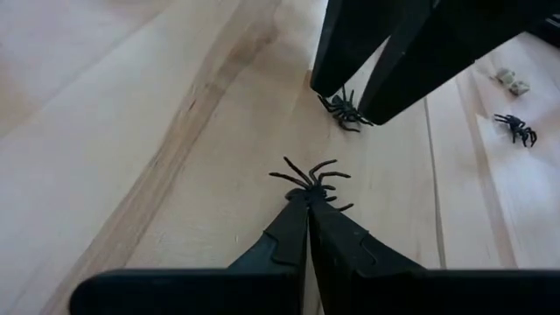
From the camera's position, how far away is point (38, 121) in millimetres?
100

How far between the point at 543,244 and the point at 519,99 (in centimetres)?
16.2

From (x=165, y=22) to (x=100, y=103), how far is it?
67 mm

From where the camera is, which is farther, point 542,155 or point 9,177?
point 542,155

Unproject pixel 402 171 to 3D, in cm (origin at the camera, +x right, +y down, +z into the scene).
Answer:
(6.3, 0.6, 14.8)

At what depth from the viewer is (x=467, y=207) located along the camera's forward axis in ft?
0.490

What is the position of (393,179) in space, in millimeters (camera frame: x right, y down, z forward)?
(56, 10, 142)

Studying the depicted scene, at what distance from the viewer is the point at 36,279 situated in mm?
76

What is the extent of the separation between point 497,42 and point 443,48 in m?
0.017

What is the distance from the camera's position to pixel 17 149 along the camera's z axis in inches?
3.63

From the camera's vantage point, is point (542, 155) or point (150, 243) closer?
point (150, 243)

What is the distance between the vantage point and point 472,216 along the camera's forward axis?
0.147 metres

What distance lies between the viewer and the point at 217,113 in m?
0.129

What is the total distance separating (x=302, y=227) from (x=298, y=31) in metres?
0.157

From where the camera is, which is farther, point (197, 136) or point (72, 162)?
point (197, 136)

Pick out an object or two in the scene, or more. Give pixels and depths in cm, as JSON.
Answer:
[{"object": "small black plastic spider", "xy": [312, 178], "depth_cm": 12.6}]

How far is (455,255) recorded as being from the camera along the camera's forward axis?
128 millimetres

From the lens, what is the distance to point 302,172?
0.126 m
